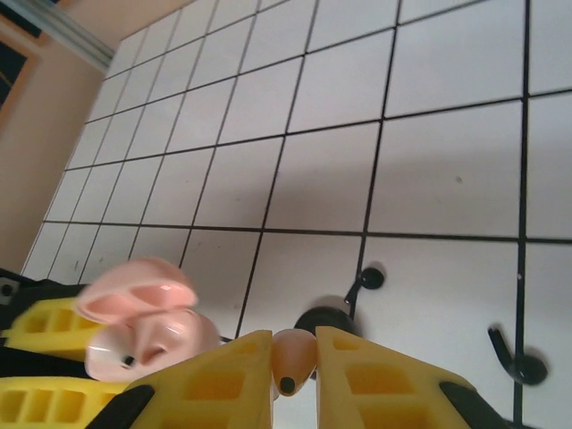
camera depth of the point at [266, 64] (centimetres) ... 41.2
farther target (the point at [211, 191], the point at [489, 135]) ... point at [211, 191]
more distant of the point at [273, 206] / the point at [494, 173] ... point at [273, 206]
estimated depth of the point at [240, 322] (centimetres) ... 30.2
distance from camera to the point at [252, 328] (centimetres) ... 29.2
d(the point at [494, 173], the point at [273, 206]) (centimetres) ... 17.8
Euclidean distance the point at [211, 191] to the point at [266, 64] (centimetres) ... 16.4
